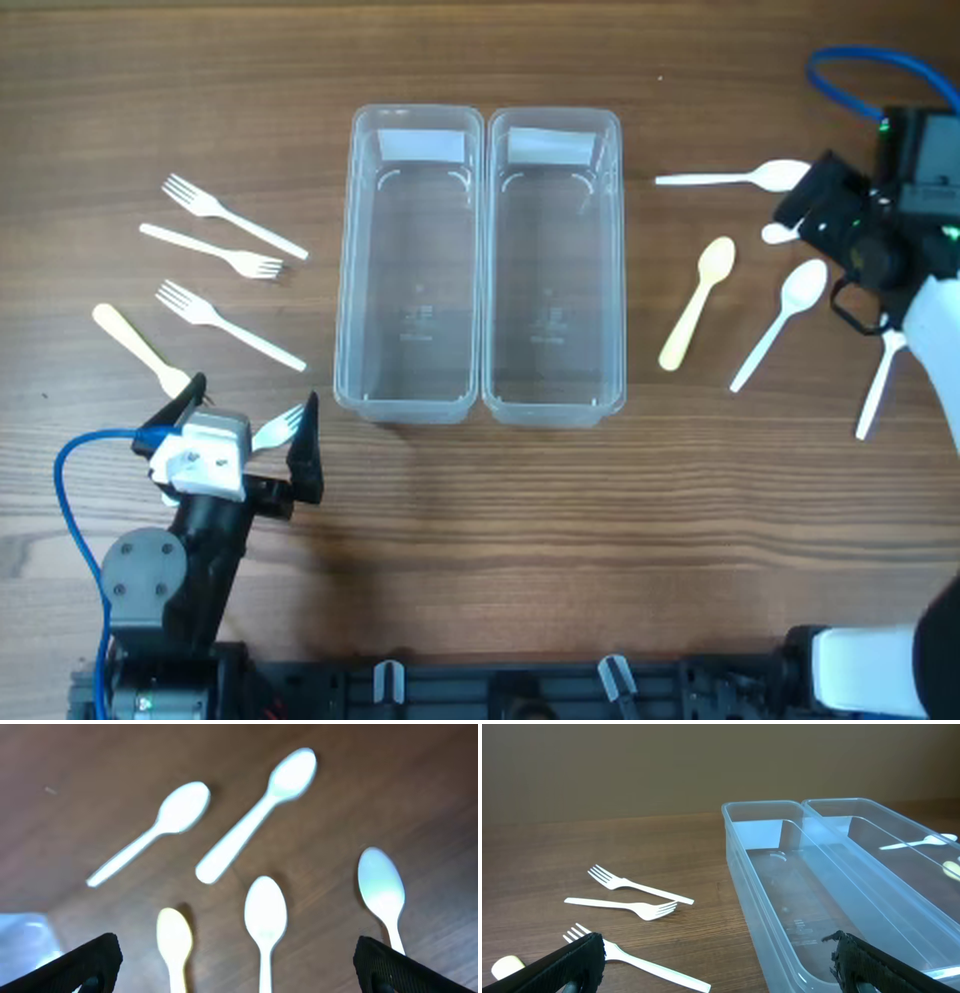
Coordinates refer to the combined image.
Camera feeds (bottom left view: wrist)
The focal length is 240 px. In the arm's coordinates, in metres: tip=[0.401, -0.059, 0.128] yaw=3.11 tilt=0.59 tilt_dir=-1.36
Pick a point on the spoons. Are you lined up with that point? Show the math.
Spoons: pixel (265, 910)
Going straight down, the gripper lands at: (259, 915)
Offset right in the picture ≈ 0.006 m
Offset up in the picture ≈ 0.004 m
Picture right, in the arm's axes = (cos(yaw), sin(yaw)) = (cos(3.11), sin(3.11)) = (-1.000, 0.032)
Picture up, in the arm's axes = (-sin(yaw), cos(yaw)) = (-0.032, -1.000)
Move = offset right × picture right + offset up × picture up = 0.006 × (-1.000, 0.032) + 0.004 × (-0.032, -1.000) = (-0.006, -0.004) m
New position = tip + move = (0.401, -0.059) + (-0.006, -0.004) = (0.395, -0.063) m
Length of the move = √((-0.006)² + (-0.004)²) = 0.007 m
Lined up (within 0.02 m)? 0.007 < 0.02, so yes
